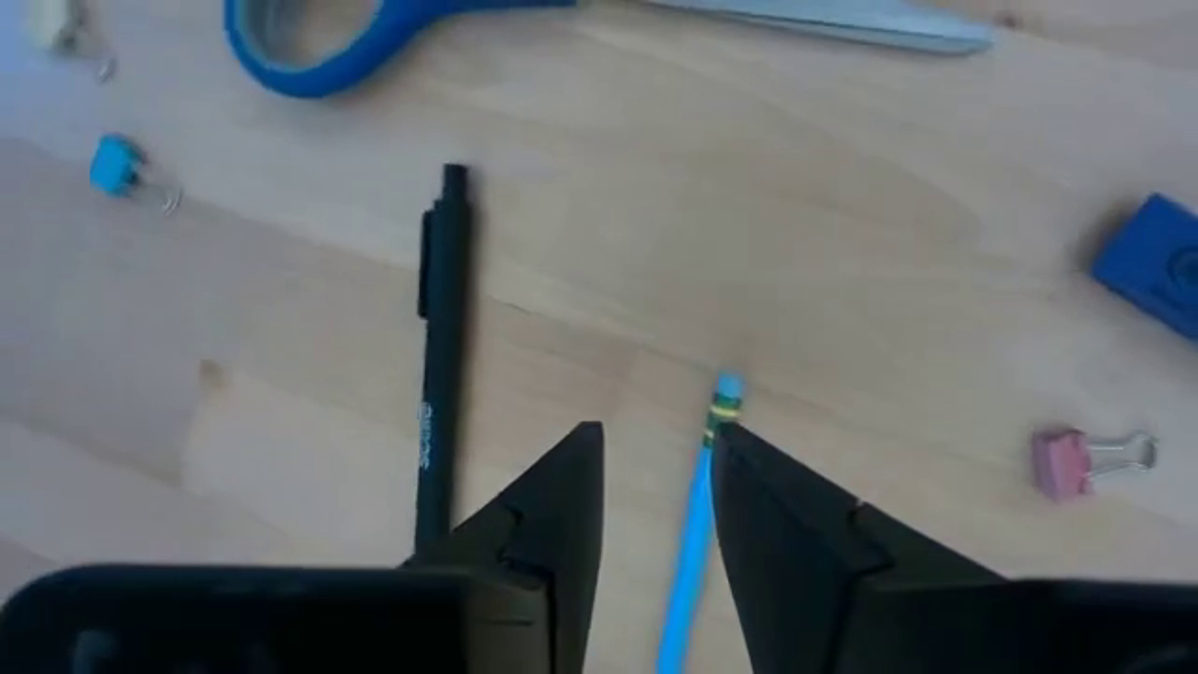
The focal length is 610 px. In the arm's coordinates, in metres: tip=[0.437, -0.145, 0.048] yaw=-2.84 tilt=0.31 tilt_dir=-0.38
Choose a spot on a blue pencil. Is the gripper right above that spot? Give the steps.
Blue pencil: at (693, 525)
Where the gripper would land: (693, 383)
Gap right in the picture: about 0.001 m
Gap up in the picture: about -0.040 m
Picture right, in the arm's axes = (cos(yaw), sin(yaw)) = (cos(-2.84), sin(-2.84)) = (-0.955, -0.297)
Picture up, in the arm's axes = (-sin(yaw), cos(yaw)) = (0.297, -0.955)
Move = gap right * picture right + gap up * picture up = 0.001 * (-0.955, -0.297) + (-0.040) * (0.297, -0.955) = (-0.013, 0.038) m
Goal = tip + move = (0.437, -0.145) + (-0.013, 0.038) = (0.424, -0.107) m
Length of the move = sqrt((-0.013)^2 + 0.038^2) = 0.040 m
Lined up (within 0.02 m)? 0.040 >= 0.02, so no
